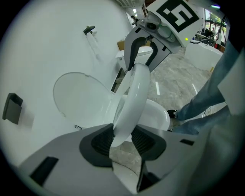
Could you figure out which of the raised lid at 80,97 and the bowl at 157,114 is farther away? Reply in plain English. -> The bowl sits farther back.
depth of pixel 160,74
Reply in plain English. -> The depth is 96.9 cm.
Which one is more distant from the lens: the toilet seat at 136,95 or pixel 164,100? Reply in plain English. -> It's pixel 164,100.
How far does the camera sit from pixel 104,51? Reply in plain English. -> 83.2 cm.
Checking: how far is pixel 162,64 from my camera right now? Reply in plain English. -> Approximately 109.6 cm.
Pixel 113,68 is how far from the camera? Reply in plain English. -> Somewhere near 112.9 cm.
